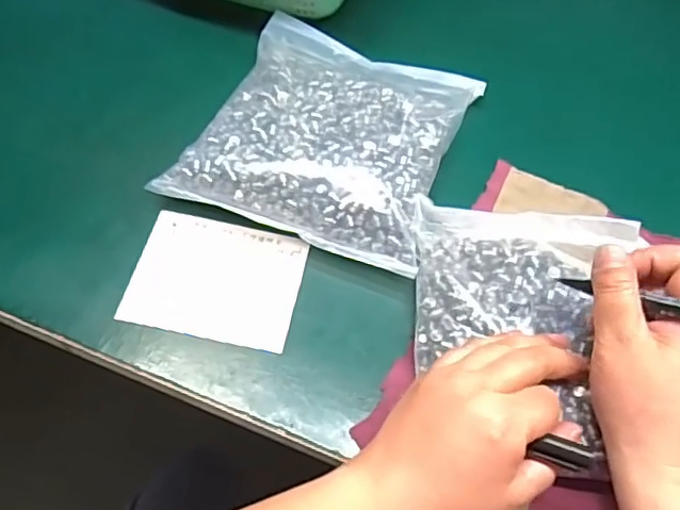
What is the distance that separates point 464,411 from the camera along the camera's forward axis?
296 mm

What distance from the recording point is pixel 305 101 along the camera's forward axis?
44.4 centimetres

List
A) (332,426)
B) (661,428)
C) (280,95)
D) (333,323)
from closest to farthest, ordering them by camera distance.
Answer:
(661,428)
(332,426)
(333,323)
(280,95)

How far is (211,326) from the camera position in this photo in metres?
0.39

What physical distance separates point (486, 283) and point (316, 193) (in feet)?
0.41

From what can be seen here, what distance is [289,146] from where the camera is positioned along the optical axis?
1.379ft

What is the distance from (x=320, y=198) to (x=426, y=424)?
0.17 metres

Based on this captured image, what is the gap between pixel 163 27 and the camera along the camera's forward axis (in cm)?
54.1

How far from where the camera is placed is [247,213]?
42.0 centimetres

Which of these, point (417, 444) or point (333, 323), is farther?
point (333, 323)

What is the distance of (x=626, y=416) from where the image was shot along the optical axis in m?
0.30

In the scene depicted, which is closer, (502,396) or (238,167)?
(502,396)

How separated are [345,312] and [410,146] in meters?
0.13

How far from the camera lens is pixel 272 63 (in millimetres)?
482

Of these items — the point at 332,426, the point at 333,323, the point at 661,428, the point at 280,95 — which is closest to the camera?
the point at 661,428

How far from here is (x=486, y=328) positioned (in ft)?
1.21

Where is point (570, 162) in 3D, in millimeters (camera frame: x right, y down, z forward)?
(199, -80, 534)

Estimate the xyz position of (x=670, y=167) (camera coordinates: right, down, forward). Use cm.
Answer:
(27.5, -7.3, 51.5)

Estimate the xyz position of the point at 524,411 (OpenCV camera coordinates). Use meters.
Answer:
(0.089, 0.076, 0.296)

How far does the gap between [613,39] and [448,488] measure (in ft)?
1.64

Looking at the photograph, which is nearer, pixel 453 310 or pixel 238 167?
pixel 453 310

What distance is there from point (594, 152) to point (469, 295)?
23.9cm

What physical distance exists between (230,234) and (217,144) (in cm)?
6.3
